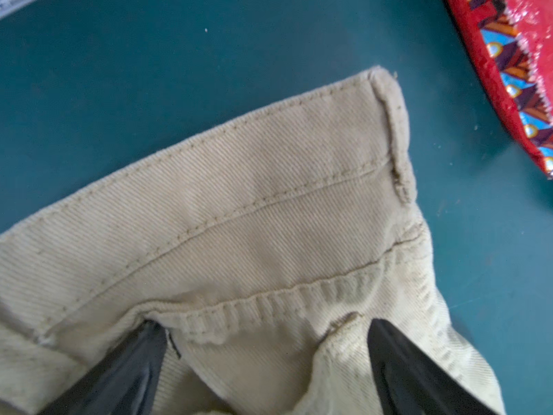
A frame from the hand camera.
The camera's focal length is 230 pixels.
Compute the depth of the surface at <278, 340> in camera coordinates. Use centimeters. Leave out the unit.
10.3
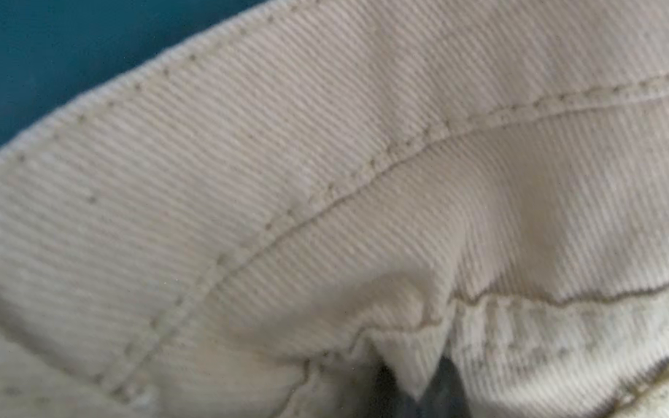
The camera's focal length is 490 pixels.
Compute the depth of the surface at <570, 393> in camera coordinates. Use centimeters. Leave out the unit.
10.3
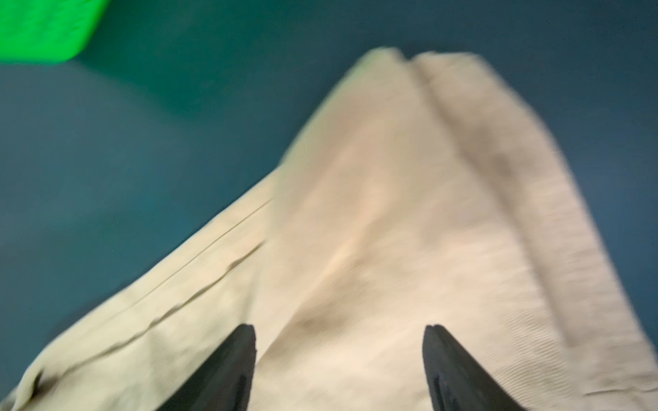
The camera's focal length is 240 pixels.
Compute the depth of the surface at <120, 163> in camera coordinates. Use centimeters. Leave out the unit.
19.7
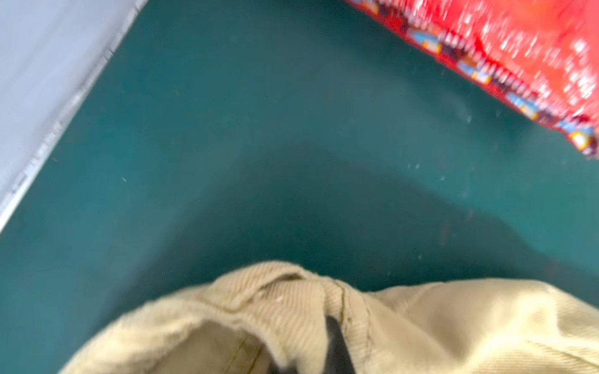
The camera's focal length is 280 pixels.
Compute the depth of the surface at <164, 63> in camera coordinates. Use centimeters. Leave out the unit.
14.5
